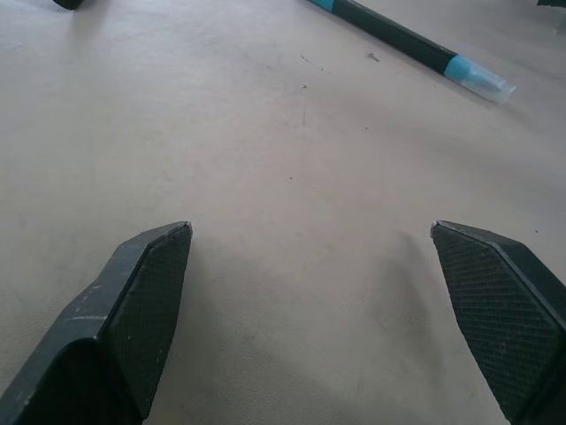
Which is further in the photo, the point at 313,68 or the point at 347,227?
the point at 313,68

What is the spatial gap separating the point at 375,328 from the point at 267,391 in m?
0.033

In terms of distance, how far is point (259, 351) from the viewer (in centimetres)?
8.9

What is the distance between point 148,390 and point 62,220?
0.199ft

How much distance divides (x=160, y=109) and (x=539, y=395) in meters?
0.139

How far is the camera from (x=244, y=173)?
0.122 metres

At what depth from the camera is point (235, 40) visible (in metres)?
0.173

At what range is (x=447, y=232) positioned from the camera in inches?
3.61

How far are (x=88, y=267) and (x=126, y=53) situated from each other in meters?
0.106

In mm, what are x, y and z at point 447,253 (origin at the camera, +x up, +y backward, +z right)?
(-10, -92, 43)

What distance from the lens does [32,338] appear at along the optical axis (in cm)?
8.3

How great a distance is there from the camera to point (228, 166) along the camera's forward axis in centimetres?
12.3

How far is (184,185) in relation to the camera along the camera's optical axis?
0.380 ft

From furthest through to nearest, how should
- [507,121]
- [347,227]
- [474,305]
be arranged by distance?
1. [507,121]
2. [347,227]
3. [474,305]

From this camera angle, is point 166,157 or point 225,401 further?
point 166,157

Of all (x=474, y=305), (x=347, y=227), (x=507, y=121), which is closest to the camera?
(x=474, y=305)

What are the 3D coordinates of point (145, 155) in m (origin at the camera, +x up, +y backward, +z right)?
(0.021, -0.120, -0.047)

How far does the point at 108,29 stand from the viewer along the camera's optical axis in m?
0.163

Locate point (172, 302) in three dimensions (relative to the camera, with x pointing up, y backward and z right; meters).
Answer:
(-0.021, -0.085, -0.027)

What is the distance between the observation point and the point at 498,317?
71mm

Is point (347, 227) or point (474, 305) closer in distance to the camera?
point (474, 305)

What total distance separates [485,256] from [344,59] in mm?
134

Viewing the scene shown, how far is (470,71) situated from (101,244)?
7.13 inches
